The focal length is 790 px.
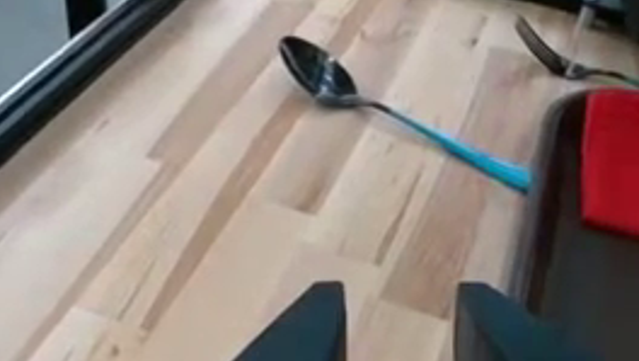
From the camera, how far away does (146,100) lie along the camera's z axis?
1.761 feet

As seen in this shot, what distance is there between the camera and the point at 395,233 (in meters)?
0.456

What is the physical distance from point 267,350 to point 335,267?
0.351 metres

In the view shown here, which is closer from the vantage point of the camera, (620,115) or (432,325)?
(432,325)

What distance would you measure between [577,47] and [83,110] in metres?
0.387

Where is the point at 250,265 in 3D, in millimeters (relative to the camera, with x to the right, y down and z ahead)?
(-37, 46, 429)

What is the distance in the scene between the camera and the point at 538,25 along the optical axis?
658mm

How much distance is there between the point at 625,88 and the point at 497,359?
505 mm

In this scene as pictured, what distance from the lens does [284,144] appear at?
20.10 inches

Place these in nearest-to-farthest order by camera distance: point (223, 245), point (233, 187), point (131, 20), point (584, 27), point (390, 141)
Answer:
point (223, 245) → point (233, 187) → point (390, 141) → point (131, 20) → point (584, 27)

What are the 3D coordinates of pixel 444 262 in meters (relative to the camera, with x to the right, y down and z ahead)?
(0.070, 0.046, 0.439)

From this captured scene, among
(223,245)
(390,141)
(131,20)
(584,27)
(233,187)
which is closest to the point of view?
(223,245)

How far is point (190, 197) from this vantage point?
467mm

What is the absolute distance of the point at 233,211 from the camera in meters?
0.459

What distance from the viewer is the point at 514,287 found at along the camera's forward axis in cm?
40.2

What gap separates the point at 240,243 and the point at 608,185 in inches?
9.09

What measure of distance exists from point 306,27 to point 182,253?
26.2 cm

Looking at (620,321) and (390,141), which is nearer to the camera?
(620,321)

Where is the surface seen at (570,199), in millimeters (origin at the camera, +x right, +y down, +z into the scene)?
(157, 12, 486)

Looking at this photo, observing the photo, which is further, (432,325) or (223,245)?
(223,245)

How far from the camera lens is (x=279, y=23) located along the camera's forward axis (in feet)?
2.061

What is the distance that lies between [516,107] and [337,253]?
20.1cm

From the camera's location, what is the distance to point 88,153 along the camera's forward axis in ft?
1.605
